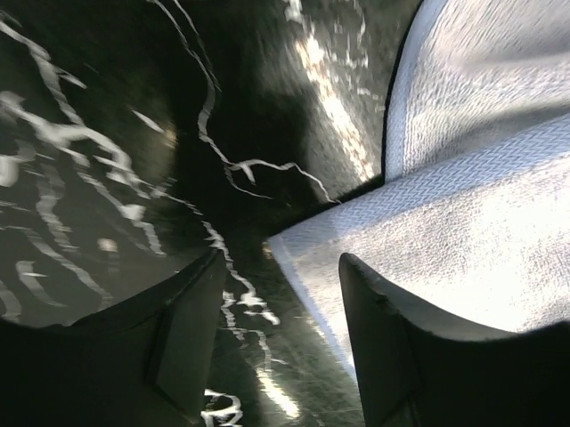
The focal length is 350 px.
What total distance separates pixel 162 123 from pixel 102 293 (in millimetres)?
88

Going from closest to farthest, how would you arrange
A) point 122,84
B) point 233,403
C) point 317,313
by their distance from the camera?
point 122,84
point 317,313
point 233,403

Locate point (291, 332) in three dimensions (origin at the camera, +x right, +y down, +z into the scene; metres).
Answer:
(0.003, 0.063, 0.187)

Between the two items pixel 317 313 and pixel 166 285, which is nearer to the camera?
pixel 166 285

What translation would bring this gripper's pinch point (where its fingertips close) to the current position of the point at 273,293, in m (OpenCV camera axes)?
(-0.004, 0.019, 0.024)

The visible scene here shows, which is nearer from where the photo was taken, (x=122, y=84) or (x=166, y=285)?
(x=166, y=285)

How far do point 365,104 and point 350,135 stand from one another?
0.044ft

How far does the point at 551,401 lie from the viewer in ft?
0.119

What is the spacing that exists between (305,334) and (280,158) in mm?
100

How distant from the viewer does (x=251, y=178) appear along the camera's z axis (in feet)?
0.477

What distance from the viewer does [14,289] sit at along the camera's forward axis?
0.157 meters

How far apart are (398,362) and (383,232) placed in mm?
88

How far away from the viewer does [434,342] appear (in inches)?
2.21

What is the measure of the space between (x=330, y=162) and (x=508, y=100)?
2.91 inches

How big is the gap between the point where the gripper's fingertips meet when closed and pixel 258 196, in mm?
30

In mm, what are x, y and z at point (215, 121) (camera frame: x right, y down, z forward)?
(-27, -37, 133)

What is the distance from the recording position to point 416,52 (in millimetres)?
128

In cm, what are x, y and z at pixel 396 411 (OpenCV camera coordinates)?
(2.4, 4.3, 7.6)

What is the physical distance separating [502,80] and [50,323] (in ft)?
0.747

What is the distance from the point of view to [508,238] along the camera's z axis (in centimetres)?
15.4

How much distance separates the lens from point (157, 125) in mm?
132

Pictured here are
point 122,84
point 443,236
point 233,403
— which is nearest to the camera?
point 122,84

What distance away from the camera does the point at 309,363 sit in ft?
0.656

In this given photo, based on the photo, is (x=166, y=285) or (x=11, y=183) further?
(x=11, y=183)

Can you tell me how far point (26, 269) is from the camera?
0.153m

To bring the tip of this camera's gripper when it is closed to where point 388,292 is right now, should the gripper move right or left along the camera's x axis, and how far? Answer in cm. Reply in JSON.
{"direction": "right", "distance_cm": 3.1}

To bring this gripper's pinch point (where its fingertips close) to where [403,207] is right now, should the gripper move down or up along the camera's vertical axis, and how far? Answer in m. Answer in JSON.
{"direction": "up", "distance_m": 0.023}
